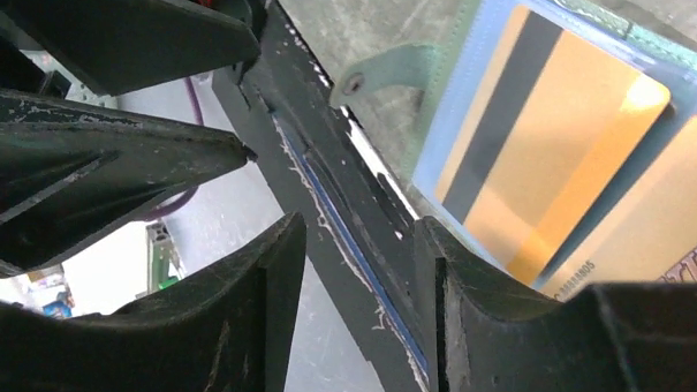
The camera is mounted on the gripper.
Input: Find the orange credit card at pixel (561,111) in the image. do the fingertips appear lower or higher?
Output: lower
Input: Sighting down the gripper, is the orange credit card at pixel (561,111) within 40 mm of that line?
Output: no
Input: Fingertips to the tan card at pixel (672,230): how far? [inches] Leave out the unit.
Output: 3.4
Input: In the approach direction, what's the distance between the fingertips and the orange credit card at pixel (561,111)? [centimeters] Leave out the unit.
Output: 1.9
